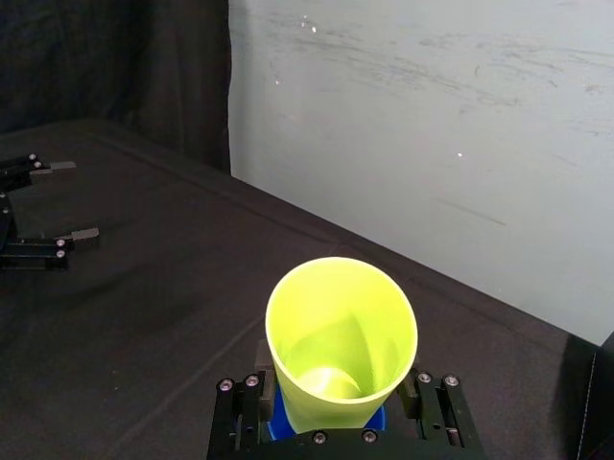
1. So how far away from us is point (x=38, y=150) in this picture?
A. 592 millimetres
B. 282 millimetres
A
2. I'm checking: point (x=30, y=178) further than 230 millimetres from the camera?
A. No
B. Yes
B
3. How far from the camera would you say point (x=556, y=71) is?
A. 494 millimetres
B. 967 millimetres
A
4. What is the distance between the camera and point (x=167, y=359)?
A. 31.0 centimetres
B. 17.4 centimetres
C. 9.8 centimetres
A
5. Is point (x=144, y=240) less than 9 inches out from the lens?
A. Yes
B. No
B
